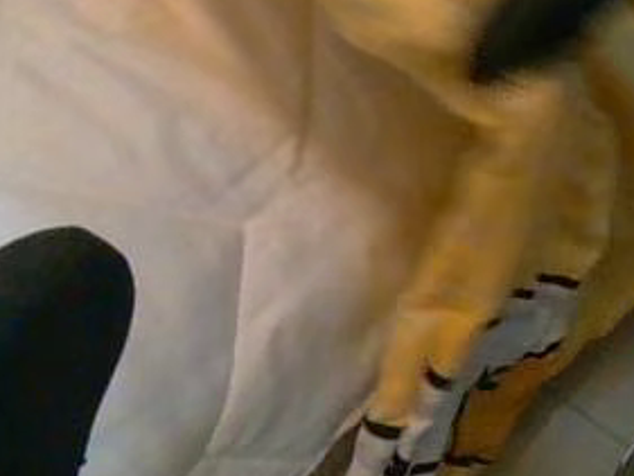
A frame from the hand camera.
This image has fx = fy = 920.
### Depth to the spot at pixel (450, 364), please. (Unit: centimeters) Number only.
36.4

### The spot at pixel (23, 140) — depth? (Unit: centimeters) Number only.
31.4

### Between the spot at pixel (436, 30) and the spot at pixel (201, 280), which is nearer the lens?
spot at pixel (436, 30)

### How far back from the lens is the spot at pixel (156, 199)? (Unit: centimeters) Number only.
31.7

